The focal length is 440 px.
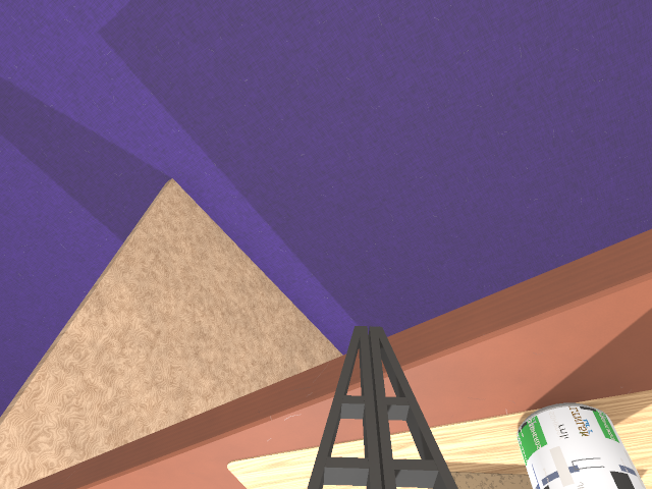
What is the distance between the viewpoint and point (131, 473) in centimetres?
33.3

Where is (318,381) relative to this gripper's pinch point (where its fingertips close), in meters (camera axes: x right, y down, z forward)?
(-0.019, 0.057, 0.131)

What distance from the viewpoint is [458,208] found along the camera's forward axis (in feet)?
3.483

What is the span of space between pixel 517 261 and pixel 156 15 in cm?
99.1

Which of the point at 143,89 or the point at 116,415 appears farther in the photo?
the point at 143,89

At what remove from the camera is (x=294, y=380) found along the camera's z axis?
0.294 meters

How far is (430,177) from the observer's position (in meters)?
1.018

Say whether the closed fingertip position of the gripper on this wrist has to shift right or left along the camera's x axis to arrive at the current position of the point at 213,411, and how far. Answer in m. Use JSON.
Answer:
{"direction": "left", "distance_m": 0.096}

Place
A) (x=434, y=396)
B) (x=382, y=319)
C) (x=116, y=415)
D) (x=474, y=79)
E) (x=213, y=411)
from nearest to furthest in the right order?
(x=434, y=396), (x=213, y=411), (x=116, y=415), (x=474, y=79), (x=382, y=319)

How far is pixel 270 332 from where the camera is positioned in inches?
43.67

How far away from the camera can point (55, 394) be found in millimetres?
606

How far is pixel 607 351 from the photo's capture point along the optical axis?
0.232 meters

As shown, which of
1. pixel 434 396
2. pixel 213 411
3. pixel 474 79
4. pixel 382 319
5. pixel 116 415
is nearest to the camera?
pixel 434 396

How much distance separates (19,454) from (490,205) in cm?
98.1

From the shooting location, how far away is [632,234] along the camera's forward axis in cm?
108.2

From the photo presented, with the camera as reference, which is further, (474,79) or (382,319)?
(382,319)

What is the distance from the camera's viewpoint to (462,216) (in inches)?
42.30

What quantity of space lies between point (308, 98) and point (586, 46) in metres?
0.540

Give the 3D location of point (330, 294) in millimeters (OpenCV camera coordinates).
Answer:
(13, 141, 1245)

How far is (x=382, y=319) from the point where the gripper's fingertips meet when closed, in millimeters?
1168

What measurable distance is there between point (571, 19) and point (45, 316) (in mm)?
1544

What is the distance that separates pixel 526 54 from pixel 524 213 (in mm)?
368

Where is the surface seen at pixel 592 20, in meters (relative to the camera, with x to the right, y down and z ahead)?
(0.488, -0.410, 0.815)

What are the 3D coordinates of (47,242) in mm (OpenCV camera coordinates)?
(-742, -4, 1184)

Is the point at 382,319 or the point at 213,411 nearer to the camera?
the point at 213,411

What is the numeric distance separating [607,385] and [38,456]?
2.065 ft

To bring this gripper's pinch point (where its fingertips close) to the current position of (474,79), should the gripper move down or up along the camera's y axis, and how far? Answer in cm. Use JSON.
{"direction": "up", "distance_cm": 35.7}
